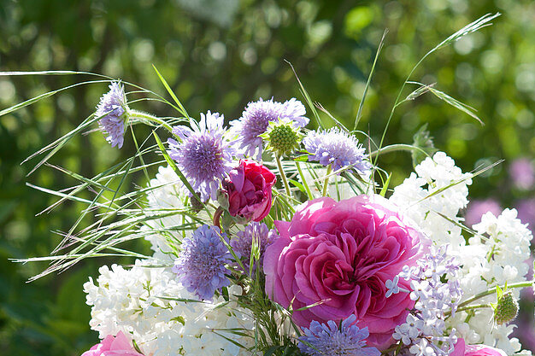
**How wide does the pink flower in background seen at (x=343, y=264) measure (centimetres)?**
9.0

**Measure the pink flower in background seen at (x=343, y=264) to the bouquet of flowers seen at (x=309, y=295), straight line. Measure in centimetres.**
2.9

